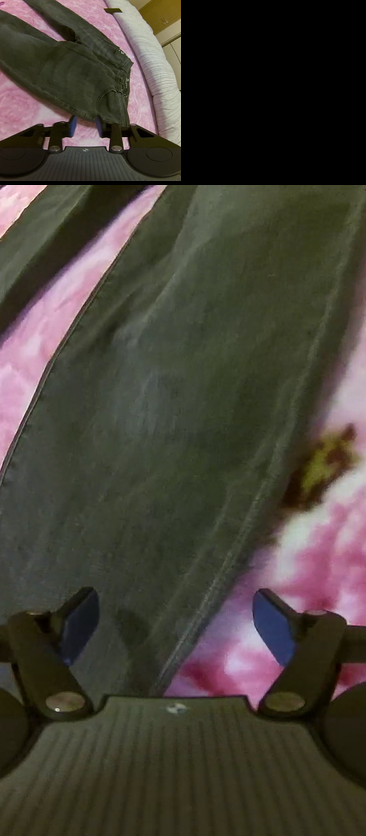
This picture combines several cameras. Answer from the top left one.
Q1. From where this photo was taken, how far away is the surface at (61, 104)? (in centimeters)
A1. 19.2

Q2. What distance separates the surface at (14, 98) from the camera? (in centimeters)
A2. 17.6

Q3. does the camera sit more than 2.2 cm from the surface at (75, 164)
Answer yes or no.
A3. Yes.

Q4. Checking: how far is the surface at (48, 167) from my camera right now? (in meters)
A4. 0.036

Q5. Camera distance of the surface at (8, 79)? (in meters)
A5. 0.174

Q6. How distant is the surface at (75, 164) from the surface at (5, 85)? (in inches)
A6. 8.8

